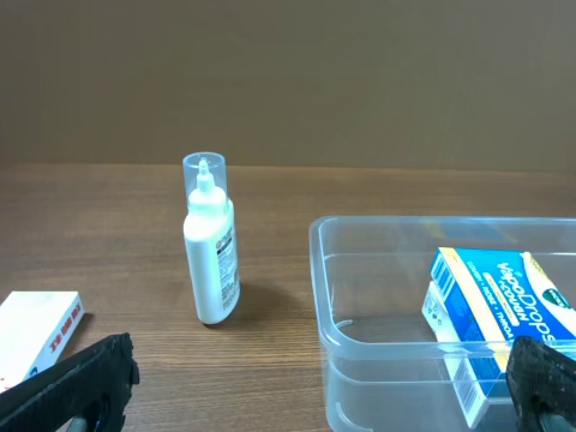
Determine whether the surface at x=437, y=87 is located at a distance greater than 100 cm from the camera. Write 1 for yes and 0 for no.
0
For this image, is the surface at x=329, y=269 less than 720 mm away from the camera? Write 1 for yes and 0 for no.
1
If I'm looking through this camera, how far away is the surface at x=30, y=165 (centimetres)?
62.6 cm
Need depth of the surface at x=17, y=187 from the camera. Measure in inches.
22.2 in
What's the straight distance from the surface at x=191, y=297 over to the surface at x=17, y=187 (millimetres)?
358 mm
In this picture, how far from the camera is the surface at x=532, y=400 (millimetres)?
80 mm
